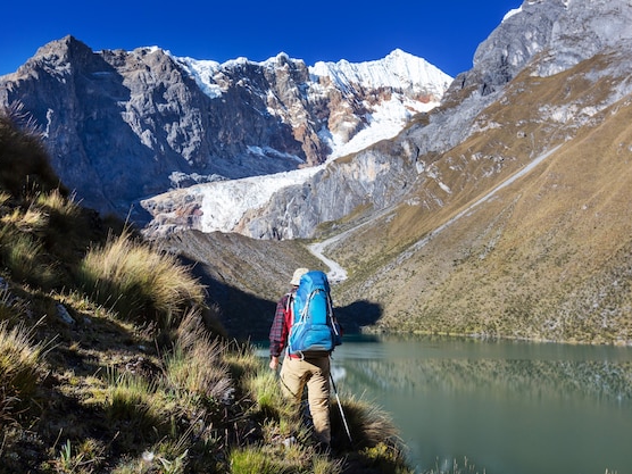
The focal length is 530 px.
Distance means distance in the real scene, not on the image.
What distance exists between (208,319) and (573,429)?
71.6 feet

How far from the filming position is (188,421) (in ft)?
16.7

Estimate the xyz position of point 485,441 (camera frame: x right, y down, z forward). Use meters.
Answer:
(7.40, 8.91, 22.86)

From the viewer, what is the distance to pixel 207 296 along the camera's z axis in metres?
11.4

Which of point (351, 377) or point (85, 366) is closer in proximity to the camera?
point (85, 366)

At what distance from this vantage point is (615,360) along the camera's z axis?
47230 millimetres

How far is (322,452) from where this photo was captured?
6.28 metres

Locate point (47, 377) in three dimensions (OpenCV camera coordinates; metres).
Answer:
(-2.27, 1.19, 4.55)

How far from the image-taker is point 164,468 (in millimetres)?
4210

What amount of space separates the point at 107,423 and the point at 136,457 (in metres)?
0.42

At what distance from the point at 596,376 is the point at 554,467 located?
76.1 ft

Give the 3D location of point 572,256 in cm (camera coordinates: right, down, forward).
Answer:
(3760, 284, 7665)

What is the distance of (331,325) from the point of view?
620cm

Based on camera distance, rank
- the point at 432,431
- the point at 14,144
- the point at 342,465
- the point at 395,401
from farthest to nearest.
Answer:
1. the point at 395,401
2. the point at 432,431
3. the point at 14,144
4. the point at 342,465

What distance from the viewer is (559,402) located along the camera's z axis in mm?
30936

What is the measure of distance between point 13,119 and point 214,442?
1018 centimetres

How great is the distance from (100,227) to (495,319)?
71889 mm

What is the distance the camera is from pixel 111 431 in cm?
436

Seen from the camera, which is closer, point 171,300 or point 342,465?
point 342,465

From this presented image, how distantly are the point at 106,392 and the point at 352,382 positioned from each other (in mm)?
32225

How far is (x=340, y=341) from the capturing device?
643 centimetres

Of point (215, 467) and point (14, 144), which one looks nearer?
point (215, 467)

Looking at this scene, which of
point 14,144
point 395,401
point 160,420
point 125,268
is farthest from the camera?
point 395,401
